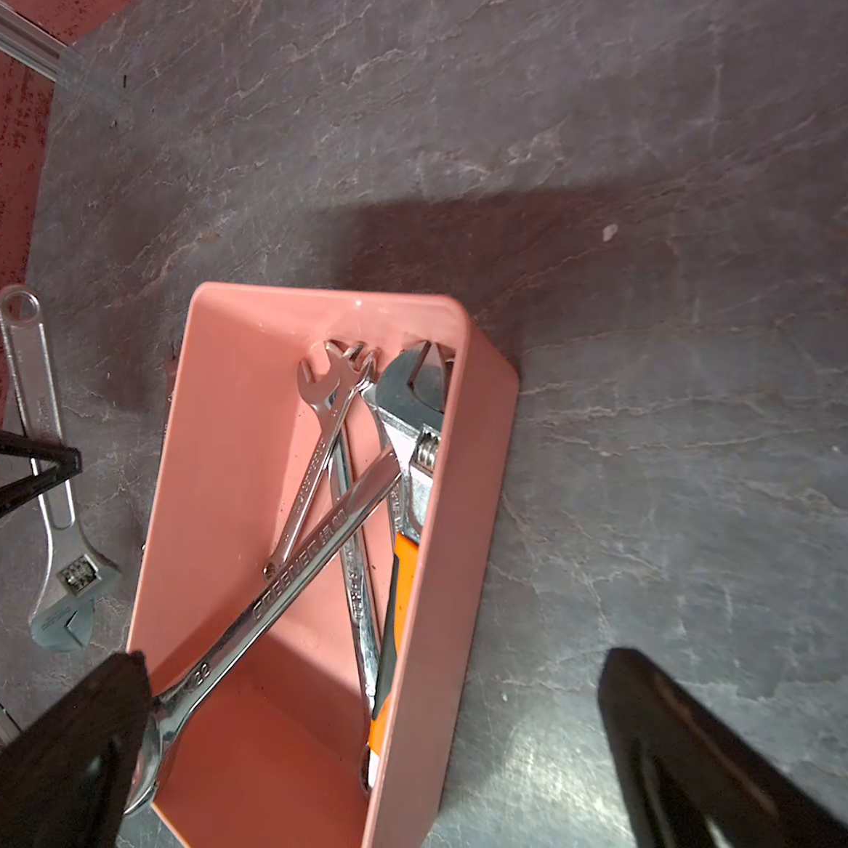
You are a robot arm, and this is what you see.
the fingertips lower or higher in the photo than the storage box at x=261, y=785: higher
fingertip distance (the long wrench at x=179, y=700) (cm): 18.5
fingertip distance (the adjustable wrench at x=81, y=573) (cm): 35.1
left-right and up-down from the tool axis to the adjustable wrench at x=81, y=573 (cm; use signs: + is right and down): -21.5, 18.1
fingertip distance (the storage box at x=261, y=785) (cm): 20.4
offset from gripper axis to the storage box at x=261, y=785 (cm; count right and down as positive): -5.4, 18.1
